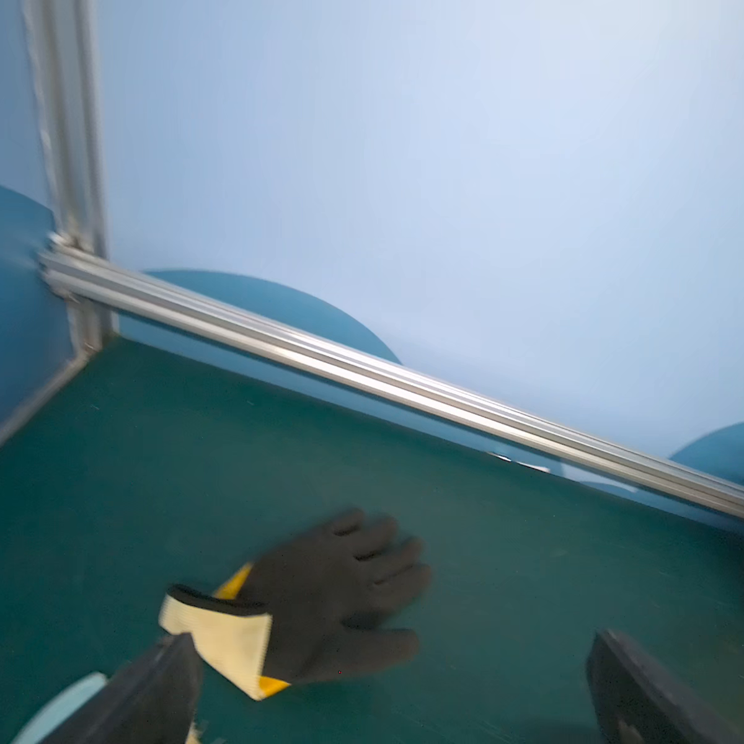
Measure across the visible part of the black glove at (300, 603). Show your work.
True span ≈ 9.9 cm
Edges: (276, 547), (332, 679)
Span in pixels = √((332 − 276)² + (679 − 547)²) = 143 px
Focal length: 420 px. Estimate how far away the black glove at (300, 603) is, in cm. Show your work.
Distance from the camera = focal length × true span / span in pixels = 420 × 9.9 / 143 = 29.1 cm
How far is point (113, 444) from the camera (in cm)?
37.6
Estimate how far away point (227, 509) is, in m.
0.367
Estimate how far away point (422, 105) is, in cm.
36.8
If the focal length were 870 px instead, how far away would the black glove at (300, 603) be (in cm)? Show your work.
Distance from the camera = focal length × true span / span in pixels = 870 × 9.9 / 143 = 60.2 cm
